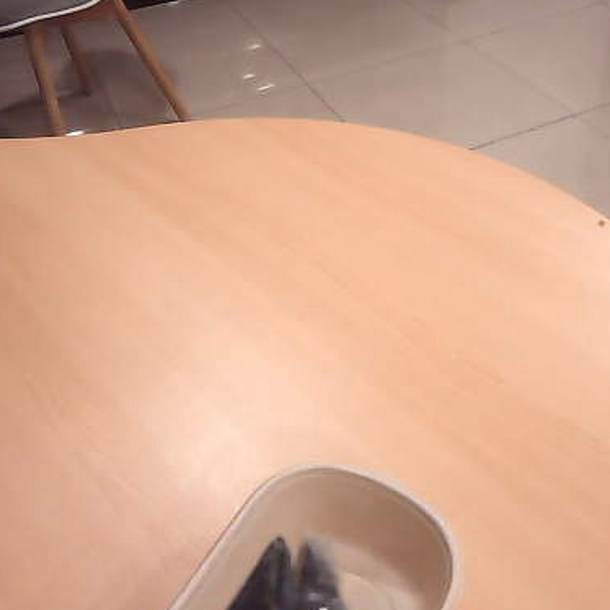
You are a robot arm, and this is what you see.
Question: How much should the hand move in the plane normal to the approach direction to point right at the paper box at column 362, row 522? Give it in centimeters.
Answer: Right 0.8cm / down 24.6cm.

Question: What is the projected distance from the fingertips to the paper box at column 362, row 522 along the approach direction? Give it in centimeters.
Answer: Approx. 20.8cm.

